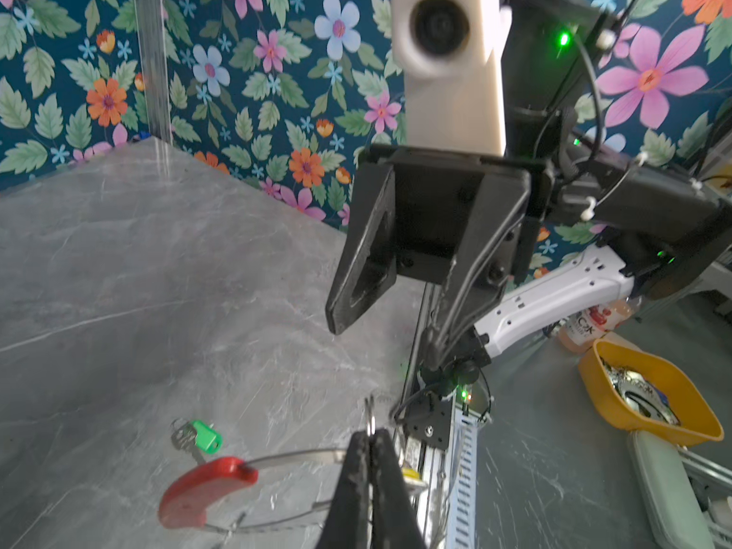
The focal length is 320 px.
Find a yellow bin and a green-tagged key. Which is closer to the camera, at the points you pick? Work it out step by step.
Yellow bin: pixel (698, 428), depth ≈ 61.6 cm
Green-tagged key: pixel (209, 440), depth ≈ 38.5 cm
Compare the depths: 38.5 < 61.6
Answer: green-tagged key
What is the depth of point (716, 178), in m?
0.51
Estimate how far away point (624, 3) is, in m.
0.45
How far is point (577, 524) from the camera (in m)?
0.47
